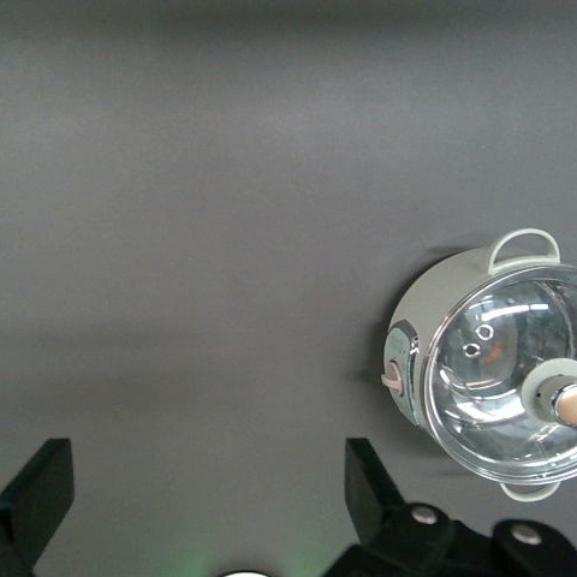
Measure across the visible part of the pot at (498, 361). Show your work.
Physical size ~ 25.6 cm
Edge pixels: (496, 241), (496, 482)
Size in pixels = 482 - 241 = 241 px
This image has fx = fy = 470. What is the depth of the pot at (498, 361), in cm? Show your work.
Distance = focal length * physical size / size in pixels = 470 * 25.6 / 241 = 49.9 cm
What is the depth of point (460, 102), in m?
0.540
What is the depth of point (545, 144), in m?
0.548
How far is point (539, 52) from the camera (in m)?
0.526
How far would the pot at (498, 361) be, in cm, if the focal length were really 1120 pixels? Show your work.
Distance = focal length * physical size / size in pixels = 1120 * 25.6 / 241 = 119.0 cm
